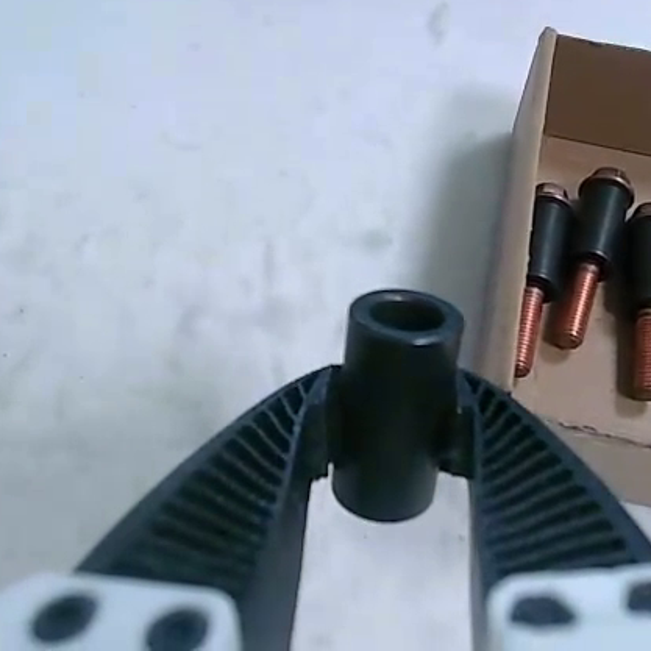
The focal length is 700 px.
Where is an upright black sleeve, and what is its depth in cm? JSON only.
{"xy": [400, 401], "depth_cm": 12.1}
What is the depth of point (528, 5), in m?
0.342
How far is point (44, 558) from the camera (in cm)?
18.8
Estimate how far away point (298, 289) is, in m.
0.242
